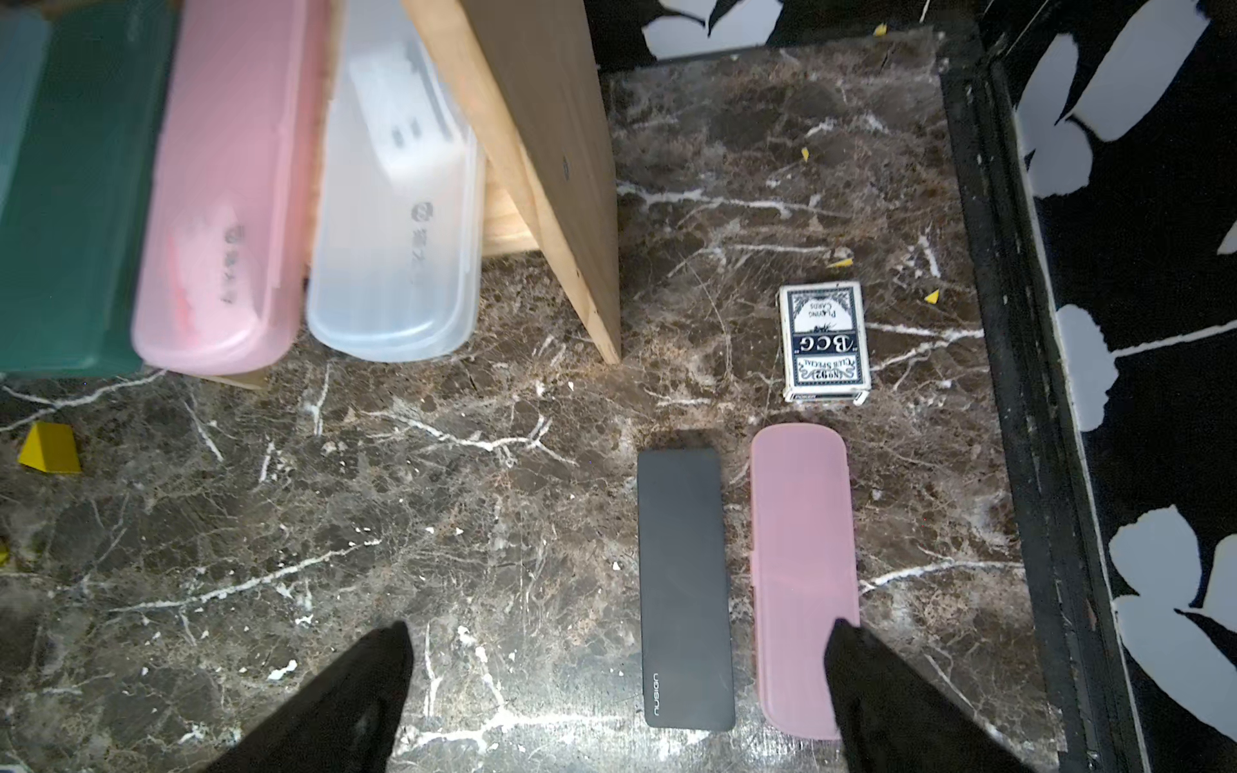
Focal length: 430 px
<question>With the gripper opened to 40 mm, will the pink pencil case at (805, 578) fit between the fingers? Write 1 for yes and 0 for no.</question>
<answer>0</answer>
